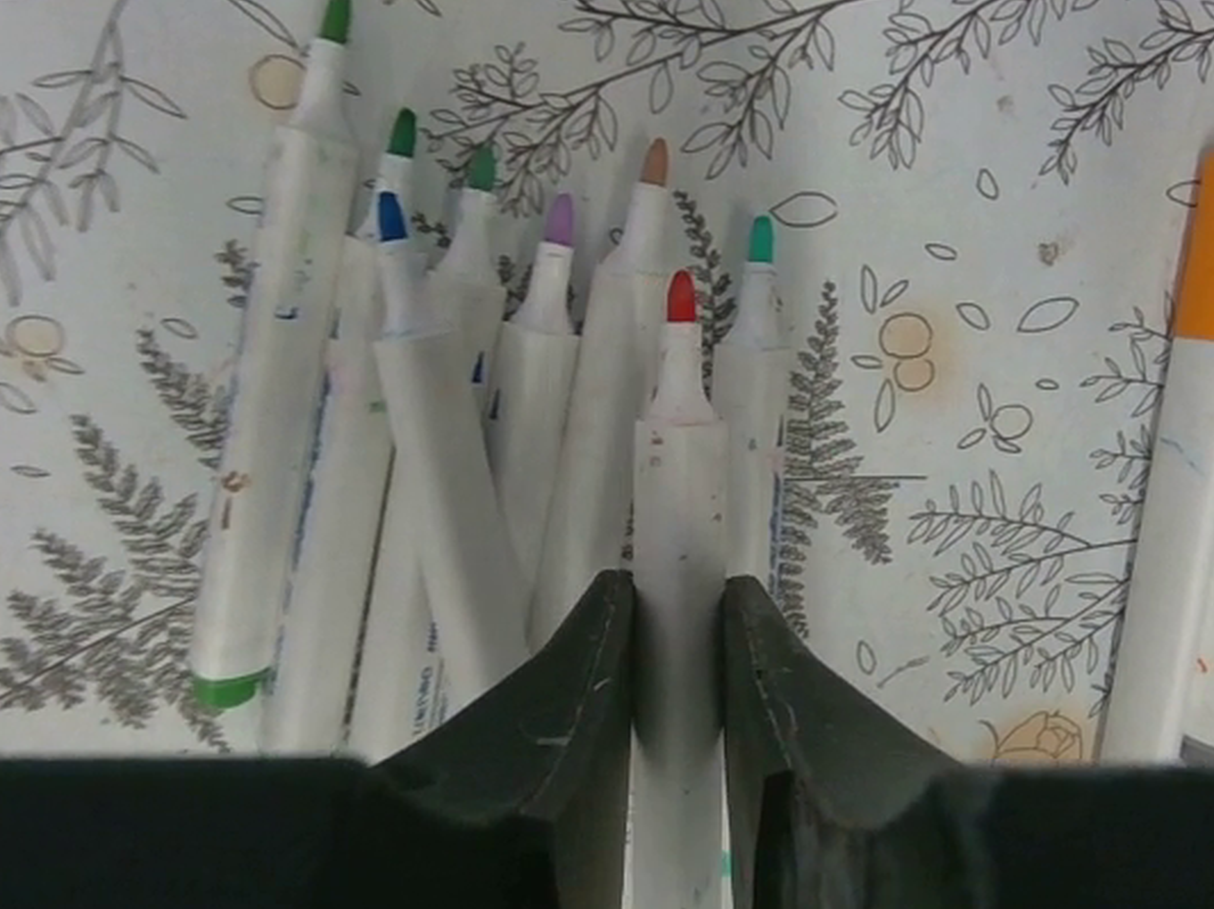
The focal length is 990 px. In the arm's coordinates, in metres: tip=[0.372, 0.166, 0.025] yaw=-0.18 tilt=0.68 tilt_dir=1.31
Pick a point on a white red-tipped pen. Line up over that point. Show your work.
White red-tipped pen: pixel (679, 468)
Where the gripper would land: (680, 599)
Error right in the picture ≈ -0.001 m
Error up in the picture ≈ 0.022 m
Picture right, in the arm's axes = (cos(yaw), sin(yaw)) = (cos(-0.18), sin(-0.18)) = (0.984, -0.179)
Picture up, in the arm's axes = (-sin(yaw), cos(yaw)) = (0.179, 0.984)
Move = error right * picture right + error up * picture up = -0.001 * (0.984, -0.179) + 0.022 * (0.179, 0.984) = (0.003, 0.022) m
Target = tip + move = (0.372, 0.166) + (0.003, 0.022) = (0.375, 0.188) m
Distance to move = sqrt(0.003^2 + 0.022^2) = 0.022 m
Lined up before moving (within 0.02 m)? 0.022 >= 0.02, so no
